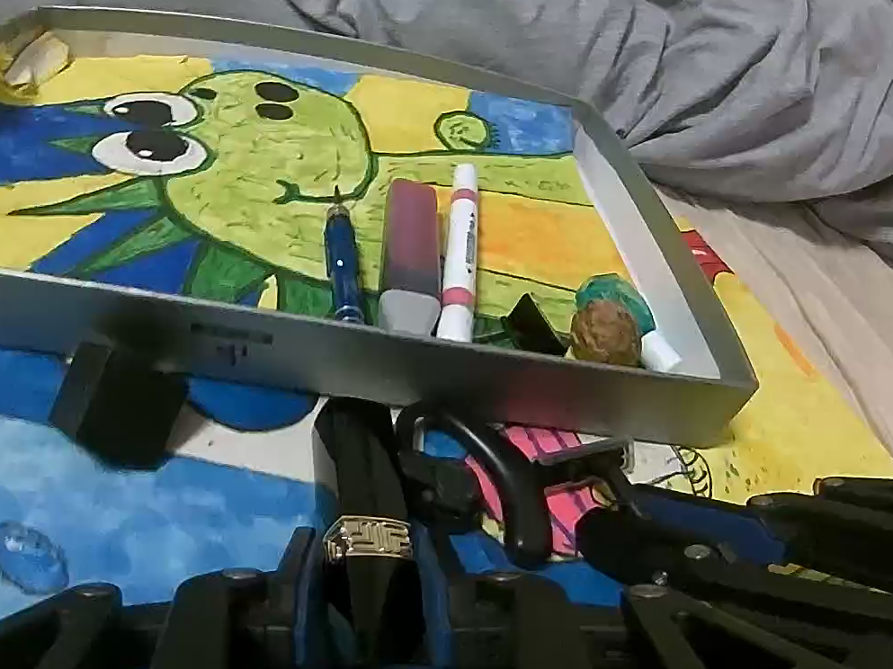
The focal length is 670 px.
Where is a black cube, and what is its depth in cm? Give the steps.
Pixel: (118, 401)
Opposite edges: (99, 461), (138, 353)
Span in pixels = √((138 - 99)² + (461 - 353)²) = 115 px
Real span ≈ 3.2 cm
Distance = focal length · real span / span in pixels = 670 · 3.2 / 115 = 18.6 cm
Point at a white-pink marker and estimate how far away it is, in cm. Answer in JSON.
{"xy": [459, 253], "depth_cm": 26.1}
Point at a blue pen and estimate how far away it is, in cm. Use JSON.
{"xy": [343, 262], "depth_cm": 24.5}
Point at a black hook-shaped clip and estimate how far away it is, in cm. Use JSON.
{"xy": [500, 468], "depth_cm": 19.5}
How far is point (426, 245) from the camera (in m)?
0.259
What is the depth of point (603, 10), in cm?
37.0
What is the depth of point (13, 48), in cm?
30.9
